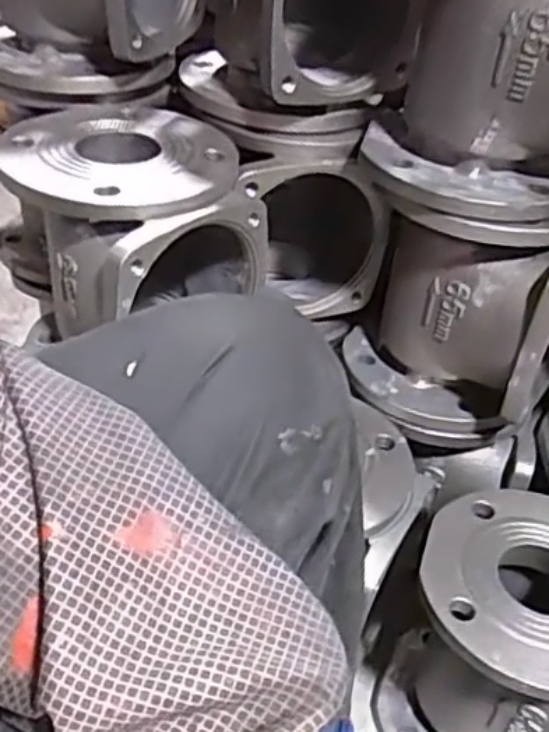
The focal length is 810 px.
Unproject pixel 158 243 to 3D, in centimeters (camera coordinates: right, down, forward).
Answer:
(-7.9, -8.3, 56.1)

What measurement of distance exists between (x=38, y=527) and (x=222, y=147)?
45.8cm

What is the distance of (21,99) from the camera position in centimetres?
71.5

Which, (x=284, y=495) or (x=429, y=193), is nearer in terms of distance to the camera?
(x=284, y=495)

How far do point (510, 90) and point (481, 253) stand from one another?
0.12m

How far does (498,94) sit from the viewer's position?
0.56 metres

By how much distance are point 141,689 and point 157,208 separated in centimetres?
39.5

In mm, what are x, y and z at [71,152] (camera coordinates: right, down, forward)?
(-149, -155, 608)

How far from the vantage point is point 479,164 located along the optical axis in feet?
1.95

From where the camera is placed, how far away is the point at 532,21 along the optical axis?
516 millimetres

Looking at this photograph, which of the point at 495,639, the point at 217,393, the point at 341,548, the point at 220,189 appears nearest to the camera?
the point at 217,393

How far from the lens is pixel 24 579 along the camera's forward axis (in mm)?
242

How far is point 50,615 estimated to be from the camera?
229 mm

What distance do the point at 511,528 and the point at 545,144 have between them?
0.920ft

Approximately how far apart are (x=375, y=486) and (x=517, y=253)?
211 millimetres

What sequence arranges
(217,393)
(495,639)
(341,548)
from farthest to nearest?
(495,639), (341,548), (217,393)

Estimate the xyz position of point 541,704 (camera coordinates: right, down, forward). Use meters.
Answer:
(0.192, 0.244, 0.564)

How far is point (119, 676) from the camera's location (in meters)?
0.23

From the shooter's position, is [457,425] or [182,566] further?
[457,425]

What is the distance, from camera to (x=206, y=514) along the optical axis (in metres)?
0.26

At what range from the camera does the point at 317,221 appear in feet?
2.48

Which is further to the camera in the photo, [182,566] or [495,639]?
[495,639]

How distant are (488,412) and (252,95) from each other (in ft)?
1.10
